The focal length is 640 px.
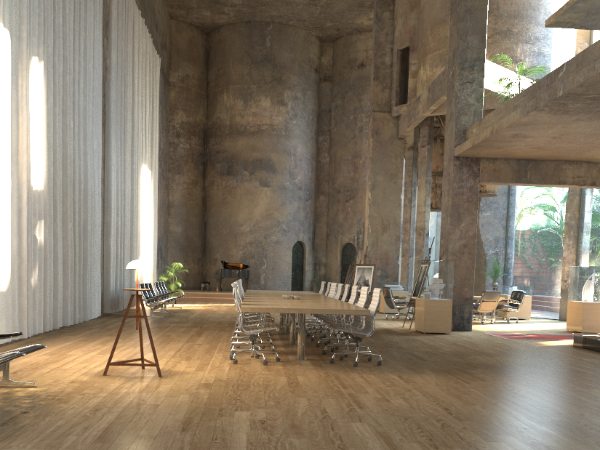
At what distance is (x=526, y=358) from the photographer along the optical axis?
9.59 metres

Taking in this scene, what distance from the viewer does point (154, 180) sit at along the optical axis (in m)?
22.6

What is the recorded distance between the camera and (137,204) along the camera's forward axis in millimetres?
19163

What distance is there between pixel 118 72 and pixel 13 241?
27.6 feet

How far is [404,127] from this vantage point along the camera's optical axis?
20.6 m

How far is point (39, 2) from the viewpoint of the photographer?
423 inches

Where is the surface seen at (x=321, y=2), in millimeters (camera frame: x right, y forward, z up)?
(804, 26092, 8399)

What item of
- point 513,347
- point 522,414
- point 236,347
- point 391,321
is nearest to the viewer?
point 522,414

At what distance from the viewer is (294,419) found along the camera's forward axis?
16.5 ft

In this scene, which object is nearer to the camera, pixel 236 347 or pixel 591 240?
pixel 236 347

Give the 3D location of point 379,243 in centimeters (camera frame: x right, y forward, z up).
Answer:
(261, 2125, -61)

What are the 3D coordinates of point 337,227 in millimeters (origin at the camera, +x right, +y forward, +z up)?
(1657, 28905, -123)

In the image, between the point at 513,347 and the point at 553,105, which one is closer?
the point at 553,105

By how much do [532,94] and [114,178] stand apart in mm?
9850

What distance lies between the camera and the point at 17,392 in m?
5.82

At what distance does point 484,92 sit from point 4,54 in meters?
12.3

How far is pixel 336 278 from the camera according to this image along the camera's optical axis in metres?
28.7

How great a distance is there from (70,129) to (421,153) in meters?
11.7

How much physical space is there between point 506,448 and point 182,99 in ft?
84.0

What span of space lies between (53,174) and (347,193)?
1844 centimetres

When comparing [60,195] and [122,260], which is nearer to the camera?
[60,195]

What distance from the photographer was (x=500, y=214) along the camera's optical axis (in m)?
21.1

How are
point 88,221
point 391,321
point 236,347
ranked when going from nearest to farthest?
point 236,347, point 88,221, point 391,321
